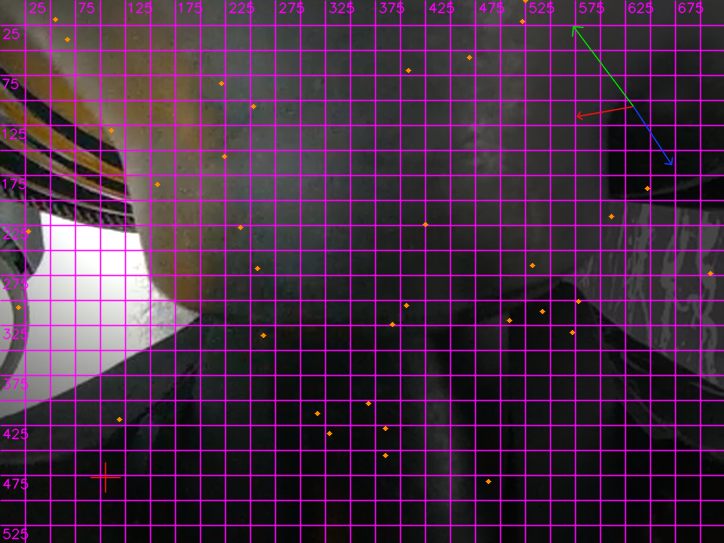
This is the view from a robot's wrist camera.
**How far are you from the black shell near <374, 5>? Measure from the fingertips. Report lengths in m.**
0.096

